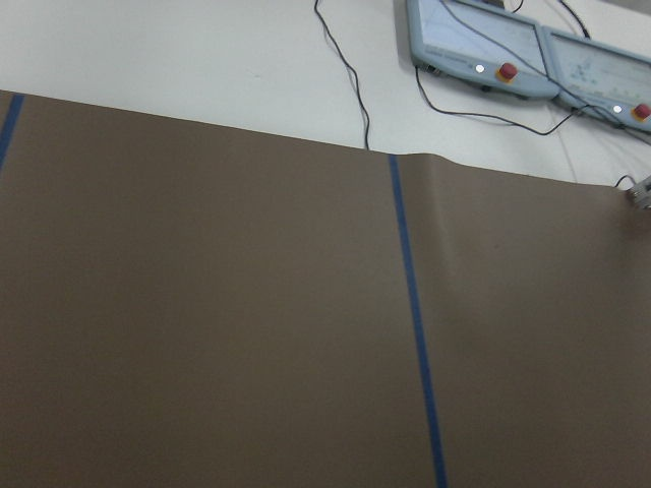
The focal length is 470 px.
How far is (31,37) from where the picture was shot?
0.535m

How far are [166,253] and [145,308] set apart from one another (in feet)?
0.170

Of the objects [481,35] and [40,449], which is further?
[481,35]

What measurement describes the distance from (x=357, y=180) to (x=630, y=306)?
0.351m

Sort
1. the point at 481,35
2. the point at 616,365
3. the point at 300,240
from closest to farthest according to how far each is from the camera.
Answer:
the point at 300,240 < the point at 616,365 < the point at 481,35

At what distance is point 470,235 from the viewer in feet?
1.688

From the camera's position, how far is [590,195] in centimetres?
63.3

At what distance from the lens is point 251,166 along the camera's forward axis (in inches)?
18.93

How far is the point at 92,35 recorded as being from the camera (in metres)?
0.577

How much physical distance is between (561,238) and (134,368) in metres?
0.484

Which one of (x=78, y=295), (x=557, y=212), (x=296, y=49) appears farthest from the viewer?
(x=296, y=49)

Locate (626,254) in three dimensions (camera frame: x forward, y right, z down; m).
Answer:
(0.589, 0.375, 0.010)

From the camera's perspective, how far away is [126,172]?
43.2 centimetres

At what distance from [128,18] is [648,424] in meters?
0.772

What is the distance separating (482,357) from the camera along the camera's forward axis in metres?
0.452

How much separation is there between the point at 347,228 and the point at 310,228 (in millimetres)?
39

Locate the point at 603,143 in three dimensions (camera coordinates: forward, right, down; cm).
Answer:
(81.5, 48.0, -17.8)

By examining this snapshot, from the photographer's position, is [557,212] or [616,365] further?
[557,212]

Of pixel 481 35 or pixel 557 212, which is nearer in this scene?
pixel 557 212

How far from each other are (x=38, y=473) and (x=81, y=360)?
7.8cm

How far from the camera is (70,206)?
40.0 centimetres

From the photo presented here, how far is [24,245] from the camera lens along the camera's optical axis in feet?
1.228

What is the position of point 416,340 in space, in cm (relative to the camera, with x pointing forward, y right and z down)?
(44.2, 8.5, 8.7)
